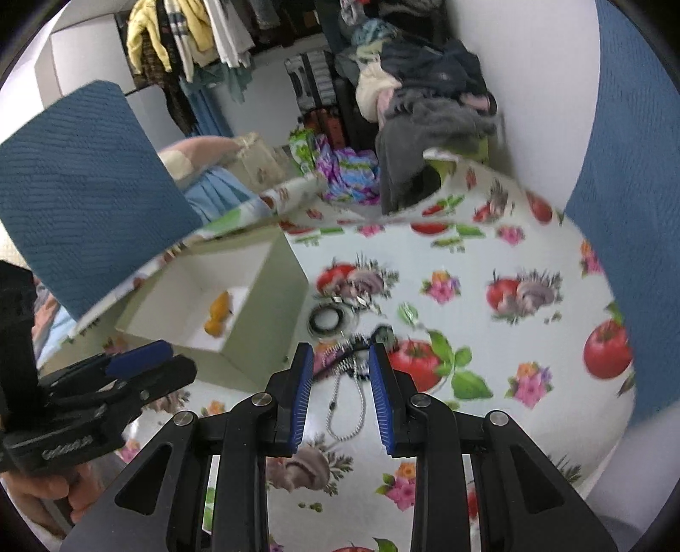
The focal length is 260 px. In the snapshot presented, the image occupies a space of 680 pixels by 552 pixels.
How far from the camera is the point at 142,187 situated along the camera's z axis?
0.378 m

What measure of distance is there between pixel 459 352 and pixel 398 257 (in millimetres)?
174

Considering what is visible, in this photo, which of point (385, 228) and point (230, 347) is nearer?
point (230, 347)

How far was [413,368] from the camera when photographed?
0.272m

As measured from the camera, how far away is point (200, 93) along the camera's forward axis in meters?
1.649

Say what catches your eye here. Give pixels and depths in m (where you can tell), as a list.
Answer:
- silver bead chain (346, 408)
- tablecloth (488, 340): 0.269 m
- dark ring (326, 319)
- pale open box (272, 289): 0.287 m

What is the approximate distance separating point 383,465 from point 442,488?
0.701 feet

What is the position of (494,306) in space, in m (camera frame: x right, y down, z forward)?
(0.204, 0.030, 0.296)

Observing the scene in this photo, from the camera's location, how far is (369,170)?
125.2 cm

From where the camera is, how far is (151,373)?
0.111 metres

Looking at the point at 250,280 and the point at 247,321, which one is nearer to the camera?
the point at 247,321

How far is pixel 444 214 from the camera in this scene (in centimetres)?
57.9

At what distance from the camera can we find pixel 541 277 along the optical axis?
0.930 feet

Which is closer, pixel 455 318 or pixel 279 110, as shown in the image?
pixel 455 318

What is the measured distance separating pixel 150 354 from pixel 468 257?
0.400 metres

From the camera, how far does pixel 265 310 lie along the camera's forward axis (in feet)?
0.894

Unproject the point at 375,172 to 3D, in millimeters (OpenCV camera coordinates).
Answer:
(203, -593, 1301)

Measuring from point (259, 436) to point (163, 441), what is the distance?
0.096 feet
